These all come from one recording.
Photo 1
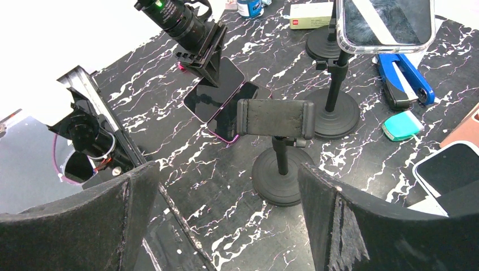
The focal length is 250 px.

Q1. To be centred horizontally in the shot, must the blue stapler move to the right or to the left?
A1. Left.

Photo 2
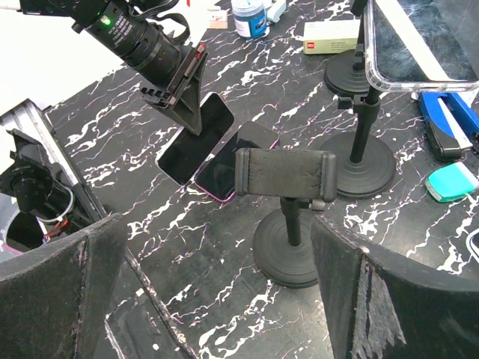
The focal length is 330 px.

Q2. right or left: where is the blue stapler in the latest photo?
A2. Right.

